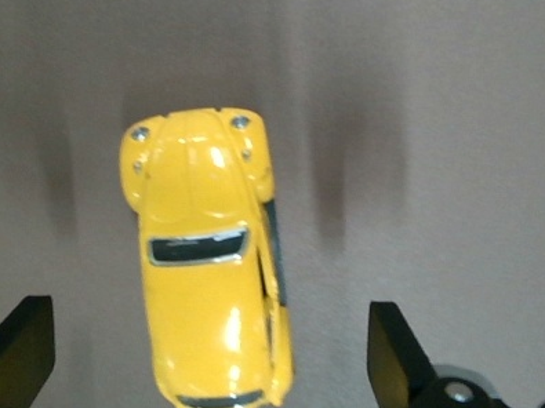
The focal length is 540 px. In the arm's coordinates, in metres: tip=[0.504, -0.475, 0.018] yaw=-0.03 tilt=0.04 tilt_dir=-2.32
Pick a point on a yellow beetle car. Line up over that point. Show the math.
Yellow beetle car: at (206, 262)
Spot straight below the gripper: (212, 330)
Error right in the image ≈ -0.001 m
Error up in the image ≈ 0.025 m
Image right, in the arm's axes = (cos(yaw), sin(yaw)) = (cos(-0.03), sin(-0.03)) = (1.000, -0.030)
Image up, in the arm's axes = (-sin(yaw), cos(yaw)) = (0.030, 1.000)
Move = error right * image right + error up * image up = -0.001 * (1.000, -0.030) + 0.025 * (0.030, 1.000) = (0.000, 0.025) m
New position = tip + move = (0.504, -0.475) + (0.000, 0.025) = (0.504, -0.450) m
Distance to move = sqrt(0.000^2 + 0.025^2) = 0.025 m
Lined up before the move (within 0.02 m)? 0.025 >= 0.02, so no
